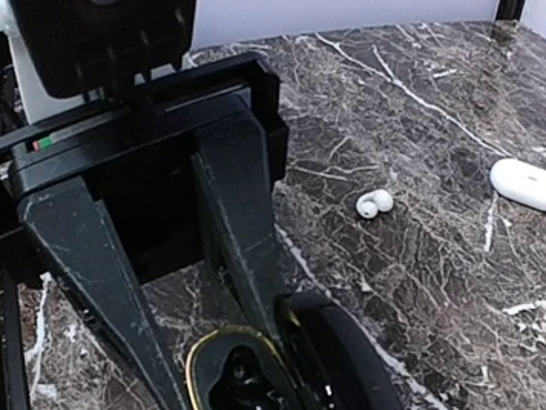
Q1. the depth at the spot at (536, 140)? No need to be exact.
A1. 48 cm from the camera.

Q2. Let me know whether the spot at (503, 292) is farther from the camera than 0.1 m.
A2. yes

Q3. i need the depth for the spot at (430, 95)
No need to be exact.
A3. The depth is 52 cm.

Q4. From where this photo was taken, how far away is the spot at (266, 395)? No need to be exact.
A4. The spot at (266, 395) sits about 11 cm away.

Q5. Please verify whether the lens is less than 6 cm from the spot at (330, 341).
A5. no

